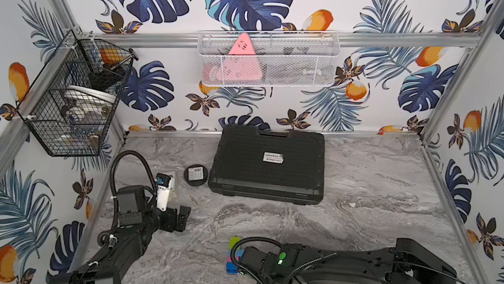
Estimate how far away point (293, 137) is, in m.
1.139
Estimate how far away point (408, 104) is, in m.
1.178
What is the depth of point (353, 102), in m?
1.174
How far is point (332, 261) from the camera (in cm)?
55.3
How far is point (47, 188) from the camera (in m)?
0.854
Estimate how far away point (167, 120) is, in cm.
124.9
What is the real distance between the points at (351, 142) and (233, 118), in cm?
45.8
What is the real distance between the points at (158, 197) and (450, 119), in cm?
102.0
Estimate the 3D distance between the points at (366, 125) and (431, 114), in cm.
23.2
